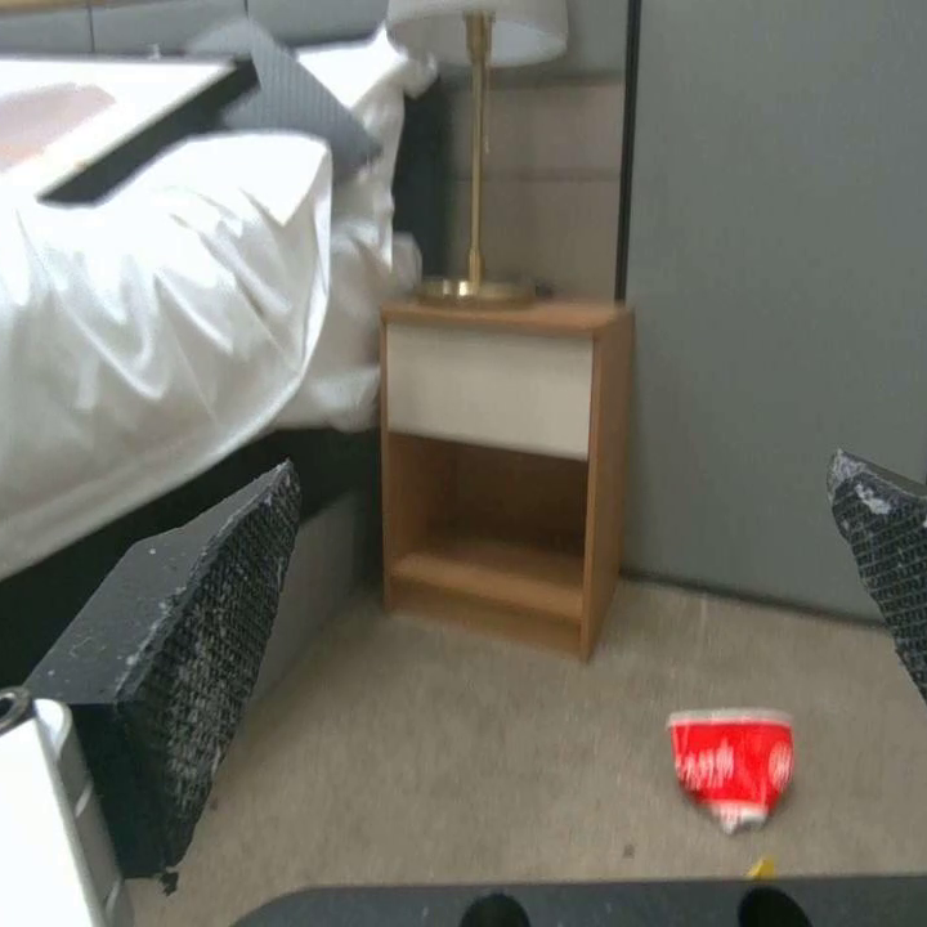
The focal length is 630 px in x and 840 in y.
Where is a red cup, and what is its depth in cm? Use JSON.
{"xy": [733, 766], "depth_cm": 82.5}
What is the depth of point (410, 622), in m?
1.127
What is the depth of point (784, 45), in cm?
100.8
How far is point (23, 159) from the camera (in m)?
0.717
